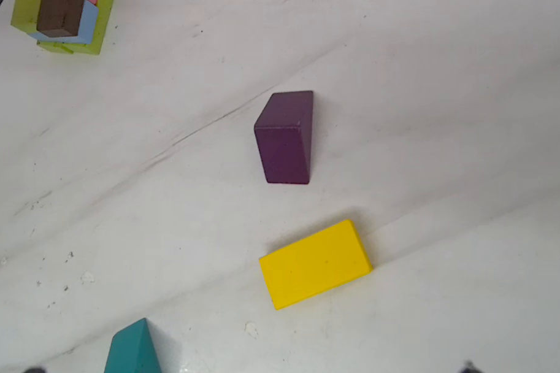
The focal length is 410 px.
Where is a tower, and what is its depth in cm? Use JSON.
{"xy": [67, 0], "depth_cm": 31.2}
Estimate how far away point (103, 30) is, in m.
0.35
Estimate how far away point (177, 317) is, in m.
0.28
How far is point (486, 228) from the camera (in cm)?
22.0
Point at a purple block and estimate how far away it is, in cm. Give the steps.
Position in the image: (284, 137)
Endpoints: (280, 183), (285, 92)
Apparent span = √((285 − 280)² + (183 − 92)²) = 91 px
True span ≈ 5.6 cm
Distance from the camera = focal length × true span ÷ apparent span = 410 × 5.6 ÷ 91 = 25.2 cm
